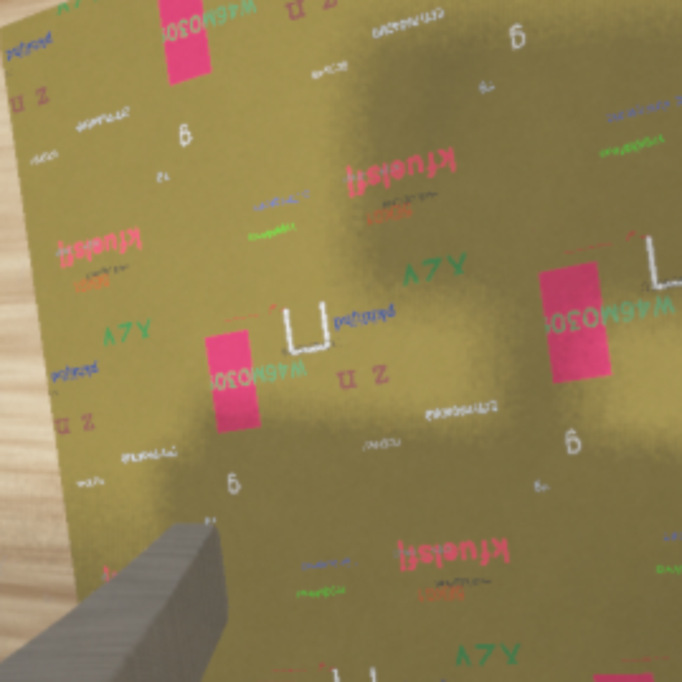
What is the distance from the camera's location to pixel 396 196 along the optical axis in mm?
146

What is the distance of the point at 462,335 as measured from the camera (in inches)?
5.49

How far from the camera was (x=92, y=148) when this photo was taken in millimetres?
175

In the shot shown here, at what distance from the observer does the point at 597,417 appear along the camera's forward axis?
12.9 cm

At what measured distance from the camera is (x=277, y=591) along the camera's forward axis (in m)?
0.154

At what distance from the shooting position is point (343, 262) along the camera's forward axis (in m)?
0.150

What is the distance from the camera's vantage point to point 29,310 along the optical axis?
198 mm

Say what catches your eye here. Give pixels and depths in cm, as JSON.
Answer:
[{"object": "book", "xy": [488, 470], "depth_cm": 13.7}]

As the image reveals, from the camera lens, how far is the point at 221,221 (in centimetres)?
16.1

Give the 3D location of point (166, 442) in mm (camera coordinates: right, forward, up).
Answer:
(-31, 166, -18)
